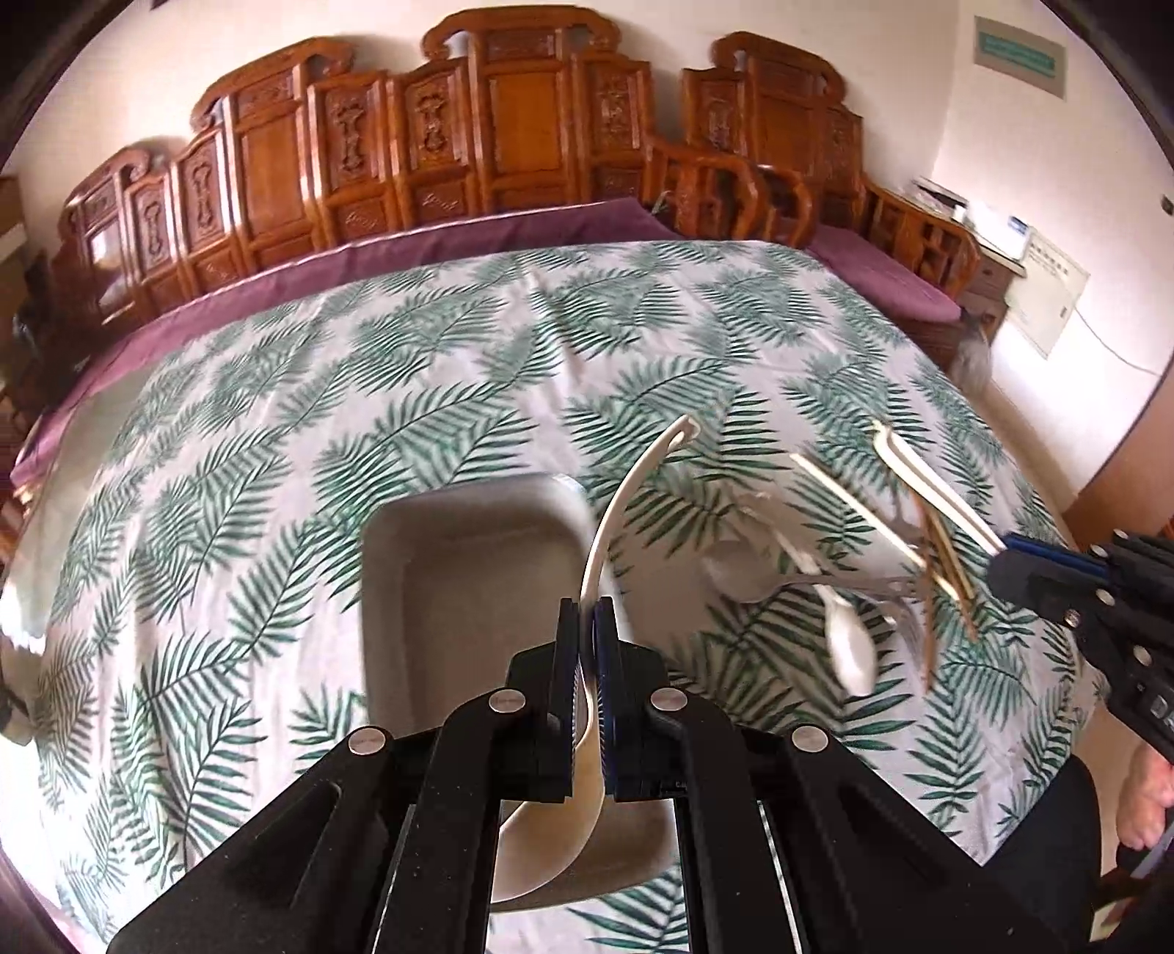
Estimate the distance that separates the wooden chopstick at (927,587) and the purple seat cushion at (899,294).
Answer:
About 94.1 cm.
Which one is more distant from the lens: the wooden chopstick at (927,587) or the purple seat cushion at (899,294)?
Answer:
The purple seat cushion.
